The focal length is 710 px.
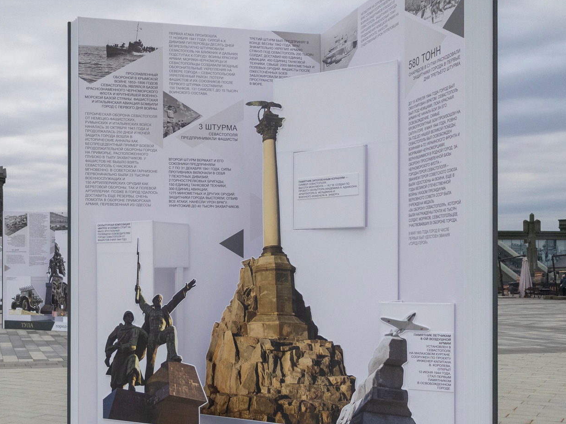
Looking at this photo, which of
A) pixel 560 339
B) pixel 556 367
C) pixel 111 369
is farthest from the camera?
pixel 560 339

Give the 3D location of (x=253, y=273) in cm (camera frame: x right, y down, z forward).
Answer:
(-21, 44, 504)

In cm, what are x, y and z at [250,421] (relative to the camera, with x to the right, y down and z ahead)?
(-24, 157, 523)

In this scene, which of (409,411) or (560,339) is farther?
(560,339)

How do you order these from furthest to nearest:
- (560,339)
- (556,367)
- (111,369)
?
(560,339)
(556,367)
(111,369)

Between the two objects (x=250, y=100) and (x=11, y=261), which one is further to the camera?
(x=11, y=261)

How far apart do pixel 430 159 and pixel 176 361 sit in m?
2.11

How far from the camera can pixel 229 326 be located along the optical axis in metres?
5.03

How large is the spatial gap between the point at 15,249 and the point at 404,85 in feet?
50.7

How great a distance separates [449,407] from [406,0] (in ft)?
8.04

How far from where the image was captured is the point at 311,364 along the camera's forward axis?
477cm

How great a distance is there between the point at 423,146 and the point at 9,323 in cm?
1524

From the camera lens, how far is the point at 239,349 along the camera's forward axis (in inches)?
195

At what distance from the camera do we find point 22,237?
709 inches

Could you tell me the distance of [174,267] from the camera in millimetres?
5019

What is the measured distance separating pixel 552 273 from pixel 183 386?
3475cm

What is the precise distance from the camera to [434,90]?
14.3 ft

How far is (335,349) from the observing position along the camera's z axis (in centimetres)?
473

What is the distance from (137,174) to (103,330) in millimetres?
1164

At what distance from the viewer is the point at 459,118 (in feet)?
13.5

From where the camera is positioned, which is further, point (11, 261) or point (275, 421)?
point (11, 261)

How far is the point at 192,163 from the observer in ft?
17.2

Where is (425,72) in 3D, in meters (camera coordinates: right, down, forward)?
(0.82, -0.82, 4.44)
